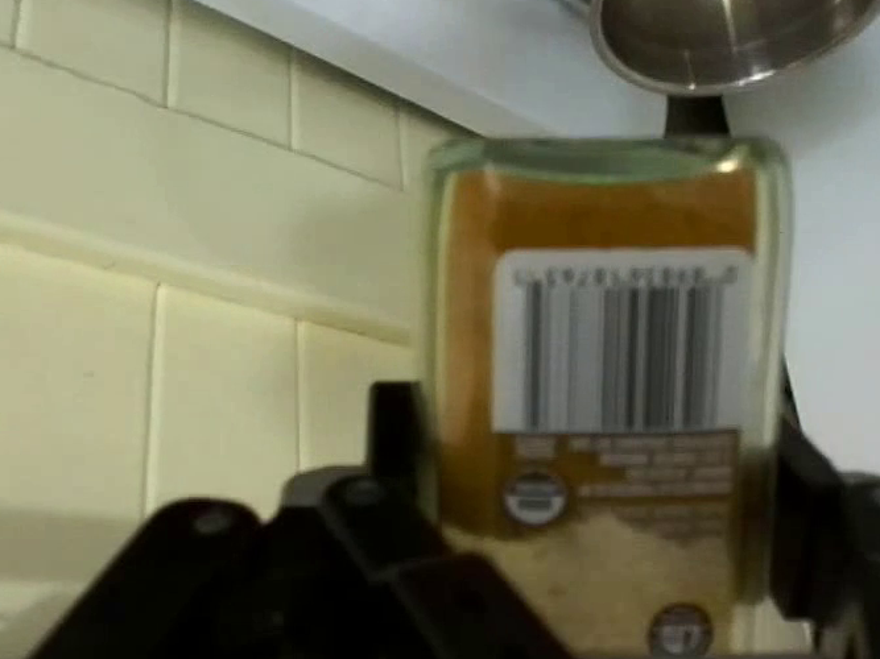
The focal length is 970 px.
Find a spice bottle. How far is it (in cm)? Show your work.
Location: (610, 257)
Edge pixels: (428, 386), (777, 401)
Size in pixels = √((777 − 428)² + (401 − 386)²) = 349 px
Real size ≈ 5.0 cm
Distance from the camera = focal length × real size / size in pixels = 970 × 5.0 / 349 = 13.9 cm
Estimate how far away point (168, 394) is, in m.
0.472
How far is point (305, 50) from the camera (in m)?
0.590
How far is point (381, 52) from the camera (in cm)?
59.9
